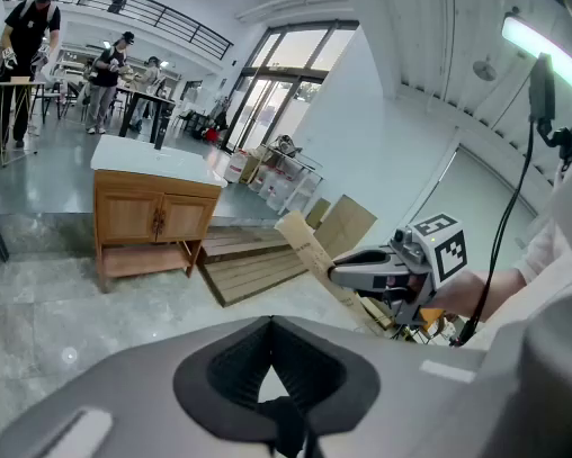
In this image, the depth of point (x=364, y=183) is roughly 8.0 feet.
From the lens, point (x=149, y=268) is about 2.8 feet away.
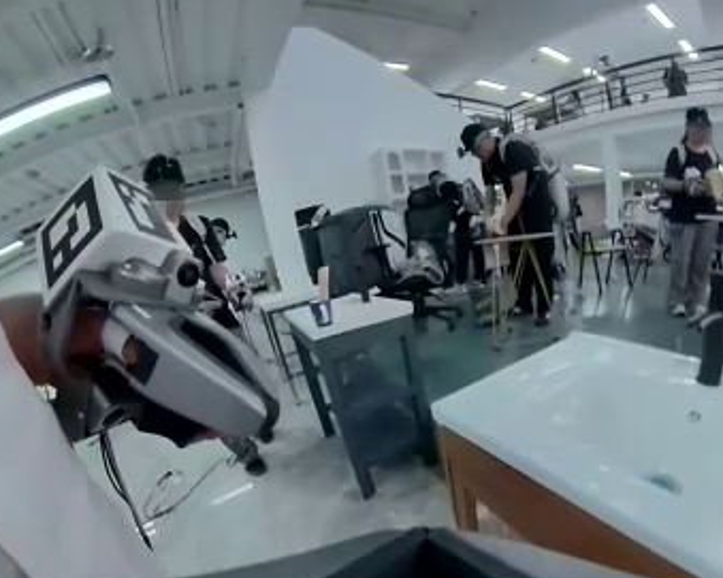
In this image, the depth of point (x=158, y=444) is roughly 7.2 feet.
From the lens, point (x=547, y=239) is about 6.6 feet away.
